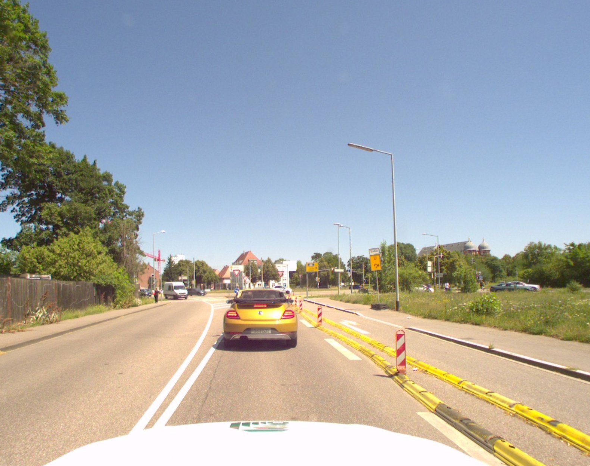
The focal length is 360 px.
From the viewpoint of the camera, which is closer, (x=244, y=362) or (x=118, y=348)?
(x=244, y=362)

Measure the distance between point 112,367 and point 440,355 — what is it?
681cm

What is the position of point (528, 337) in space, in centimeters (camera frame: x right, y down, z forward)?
(586, 268, 970)

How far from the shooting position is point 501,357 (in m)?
7.62

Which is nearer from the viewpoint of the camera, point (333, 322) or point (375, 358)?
point (375, 358)

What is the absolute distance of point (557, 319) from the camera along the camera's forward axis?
1057 centimetres

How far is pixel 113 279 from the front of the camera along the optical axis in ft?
85.2

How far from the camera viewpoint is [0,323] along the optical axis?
12.1 metres

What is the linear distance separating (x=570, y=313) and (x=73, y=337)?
17.2 metres

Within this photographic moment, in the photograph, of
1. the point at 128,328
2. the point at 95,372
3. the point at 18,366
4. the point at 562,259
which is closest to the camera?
the point at 95,372

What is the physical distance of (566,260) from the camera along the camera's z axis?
65984 mm

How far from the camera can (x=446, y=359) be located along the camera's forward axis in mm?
7335

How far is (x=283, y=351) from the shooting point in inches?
312

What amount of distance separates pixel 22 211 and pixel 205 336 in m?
34.5

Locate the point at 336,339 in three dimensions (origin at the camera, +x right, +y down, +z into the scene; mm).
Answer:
(1107, 2940, 9969)

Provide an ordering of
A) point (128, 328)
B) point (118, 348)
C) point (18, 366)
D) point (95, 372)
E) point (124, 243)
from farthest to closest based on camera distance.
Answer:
point (124, 243)
point (128, 328)
point (118, 348)
point (18, 366)
point (95, 372)

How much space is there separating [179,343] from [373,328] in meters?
6.59

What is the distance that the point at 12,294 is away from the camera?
13.2 meters

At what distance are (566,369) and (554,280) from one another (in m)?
80.5

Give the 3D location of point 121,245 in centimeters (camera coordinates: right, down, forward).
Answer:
(-1762, 123, 3489)

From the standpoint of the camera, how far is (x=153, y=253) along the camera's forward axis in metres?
51.0

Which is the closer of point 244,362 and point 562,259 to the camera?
point 244,362

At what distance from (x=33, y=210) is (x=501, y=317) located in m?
35.4
